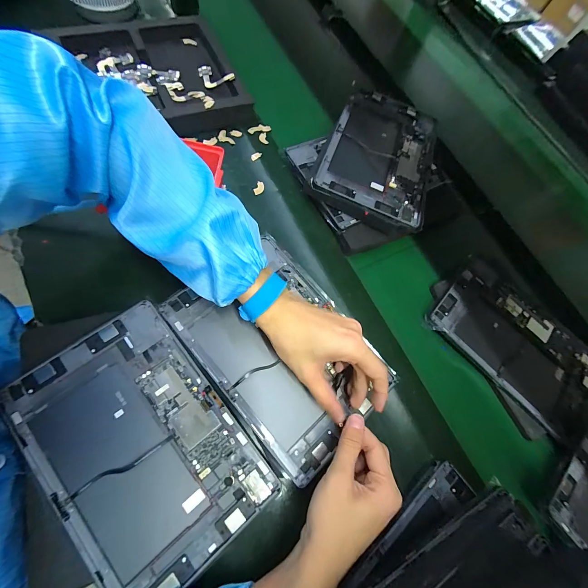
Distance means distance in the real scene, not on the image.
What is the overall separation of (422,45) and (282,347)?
3.384 feet

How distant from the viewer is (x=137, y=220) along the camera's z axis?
0.790 feet

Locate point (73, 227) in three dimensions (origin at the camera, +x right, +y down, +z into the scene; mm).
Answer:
(-300, -91, 379)

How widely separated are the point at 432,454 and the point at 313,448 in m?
0.15

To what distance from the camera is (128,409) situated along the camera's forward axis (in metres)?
0.29

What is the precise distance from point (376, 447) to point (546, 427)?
27.4cm

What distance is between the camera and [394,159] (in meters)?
0.45

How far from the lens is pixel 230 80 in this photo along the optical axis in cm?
46.3

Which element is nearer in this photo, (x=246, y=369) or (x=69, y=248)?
(x=246, y=369)

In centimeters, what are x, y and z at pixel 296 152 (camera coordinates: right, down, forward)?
(0.4, -23.1, 45.3)

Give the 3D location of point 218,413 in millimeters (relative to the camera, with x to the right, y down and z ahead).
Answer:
(-83, 130, 304)

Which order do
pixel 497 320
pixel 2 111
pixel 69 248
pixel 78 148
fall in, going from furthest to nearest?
pixel 497 320, pixel 69 248, pixel 78 148, pixel 2 111

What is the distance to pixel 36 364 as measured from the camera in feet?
0.95

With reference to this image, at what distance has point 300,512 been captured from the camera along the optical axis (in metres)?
0.31

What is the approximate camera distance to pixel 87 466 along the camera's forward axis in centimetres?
27.1

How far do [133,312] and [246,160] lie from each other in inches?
11.65

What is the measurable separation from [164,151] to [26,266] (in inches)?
9.88

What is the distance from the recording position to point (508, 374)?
1.311ft

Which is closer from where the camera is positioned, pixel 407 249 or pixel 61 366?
pixel 61 366

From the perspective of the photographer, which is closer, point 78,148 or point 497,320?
point 78,148

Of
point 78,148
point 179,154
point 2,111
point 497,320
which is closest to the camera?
point 2,111

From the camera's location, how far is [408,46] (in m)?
0.86

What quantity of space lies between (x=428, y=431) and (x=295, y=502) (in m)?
0.18
